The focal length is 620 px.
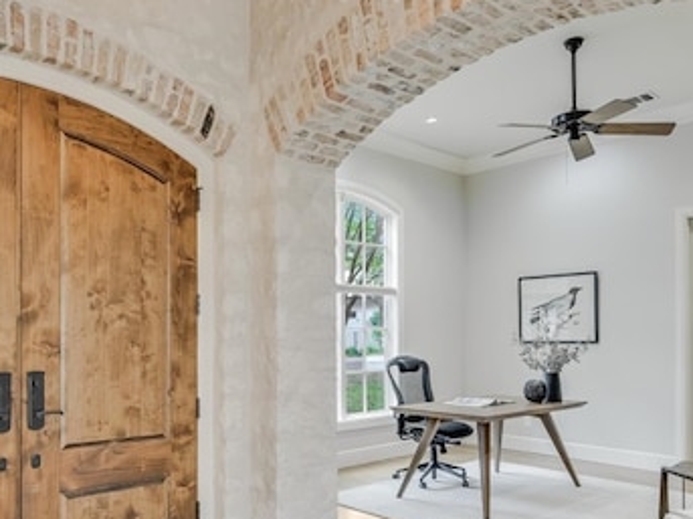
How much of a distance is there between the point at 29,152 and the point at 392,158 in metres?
4.72

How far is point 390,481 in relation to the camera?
5304mm

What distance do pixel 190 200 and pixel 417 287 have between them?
419 centimetres

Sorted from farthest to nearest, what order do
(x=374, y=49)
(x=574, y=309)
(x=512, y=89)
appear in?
1. (x=574, y=309)
2. (x=512, y=89)
3. (x=374, y=49)

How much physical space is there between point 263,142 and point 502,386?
4955 mm

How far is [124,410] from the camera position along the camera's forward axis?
278cm

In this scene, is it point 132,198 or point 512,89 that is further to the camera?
point 512,89

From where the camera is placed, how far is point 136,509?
2.77 m

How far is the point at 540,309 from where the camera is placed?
6.96 m

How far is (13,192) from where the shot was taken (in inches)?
101

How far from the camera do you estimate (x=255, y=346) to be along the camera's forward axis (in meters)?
3.18

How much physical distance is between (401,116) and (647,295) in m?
2.93

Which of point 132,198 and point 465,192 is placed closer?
point 132,198

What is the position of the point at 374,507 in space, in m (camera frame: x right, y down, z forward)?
(0.21, 1.87, 4.46)

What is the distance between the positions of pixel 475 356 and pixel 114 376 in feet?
17.7

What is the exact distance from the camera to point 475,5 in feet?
7.96

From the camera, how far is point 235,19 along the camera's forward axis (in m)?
3.39

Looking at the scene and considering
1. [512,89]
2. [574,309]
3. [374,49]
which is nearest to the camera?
[374,49]

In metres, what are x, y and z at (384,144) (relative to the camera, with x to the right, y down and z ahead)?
(0.37, -1.16, 6.71)

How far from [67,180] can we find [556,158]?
18.3 feet

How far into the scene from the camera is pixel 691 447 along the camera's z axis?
5852 mm

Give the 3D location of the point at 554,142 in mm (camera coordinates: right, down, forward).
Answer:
(2103, -1154, 6772)

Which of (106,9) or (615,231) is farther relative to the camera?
(615,231)
